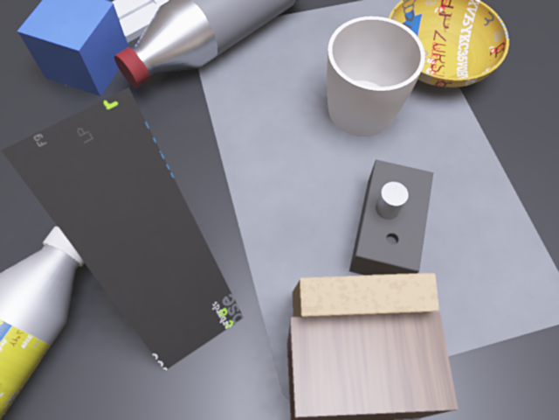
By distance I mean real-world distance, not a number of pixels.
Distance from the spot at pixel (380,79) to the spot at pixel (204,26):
6.1 inches
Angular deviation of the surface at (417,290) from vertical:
78°
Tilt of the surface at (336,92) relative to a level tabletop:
85°
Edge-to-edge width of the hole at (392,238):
0.3 inches
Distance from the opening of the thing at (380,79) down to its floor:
2.5 inches
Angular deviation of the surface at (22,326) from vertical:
49°
